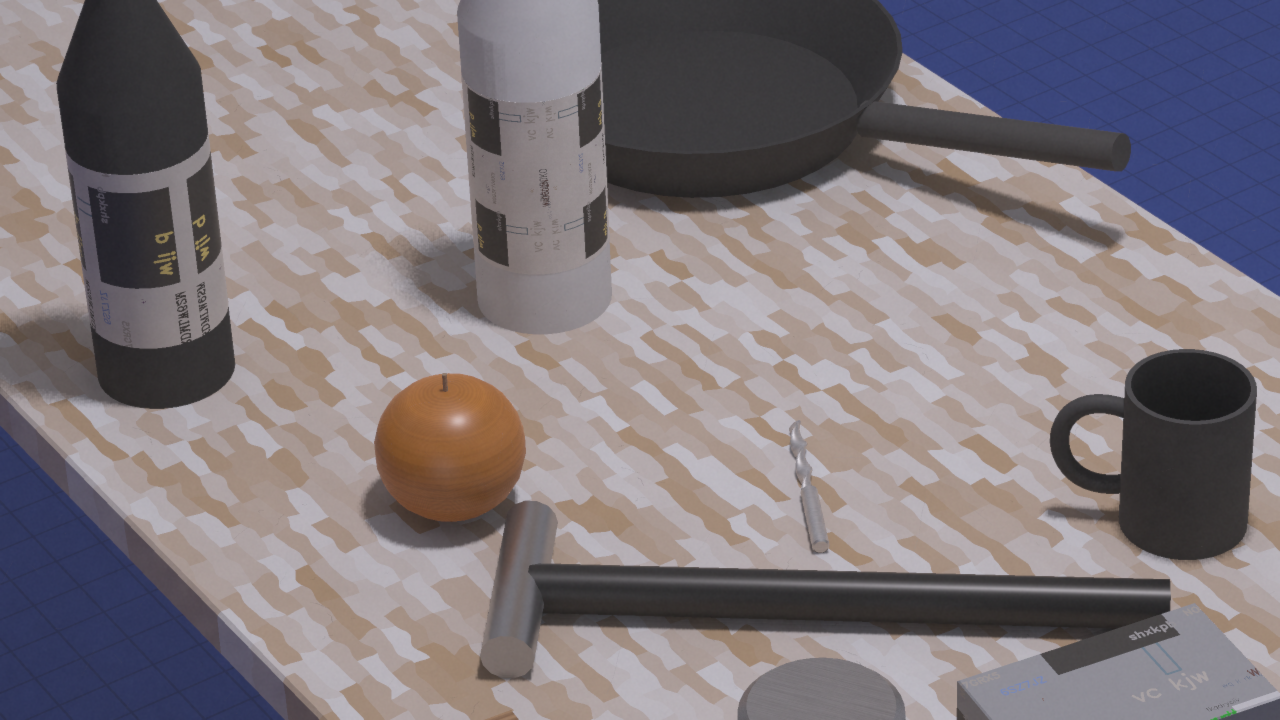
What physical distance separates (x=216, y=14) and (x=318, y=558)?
0.581 meters

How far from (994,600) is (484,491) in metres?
0.268

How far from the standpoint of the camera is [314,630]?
1.893m

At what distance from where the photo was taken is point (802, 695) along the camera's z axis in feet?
5.471

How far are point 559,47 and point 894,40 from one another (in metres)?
0.332

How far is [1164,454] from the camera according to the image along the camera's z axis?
1882 mm

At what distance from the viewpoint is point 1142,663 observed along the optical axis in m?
1.754

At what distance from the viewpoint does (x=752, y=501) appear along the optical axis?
1.969 meters

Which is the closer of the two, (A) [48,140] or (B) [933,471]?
(B) [933,471]

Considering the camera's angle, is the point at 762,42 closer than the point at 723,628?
No

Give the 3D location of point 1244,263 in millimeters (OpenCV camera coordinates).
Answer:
(612, -98, 3827)

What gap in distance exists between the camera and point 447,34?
2381 mm

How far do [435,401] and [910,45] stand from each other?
2347 millimetres

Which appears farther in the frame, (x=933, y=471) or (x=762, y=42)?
(x=762, y=42)

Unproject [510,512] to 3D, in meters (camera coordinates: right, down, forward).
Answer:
(-0.066, 0.078, 1.932)

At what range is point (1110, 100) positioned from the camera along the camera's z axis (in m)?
4.098

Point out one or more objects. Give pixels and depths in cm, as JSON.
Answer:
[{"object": "pan", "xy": [780, 97], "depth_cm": 229.6}, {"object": "mug", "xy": [1175, 452], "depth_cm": 187.9}]

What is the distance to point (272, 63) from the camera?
2.359 m
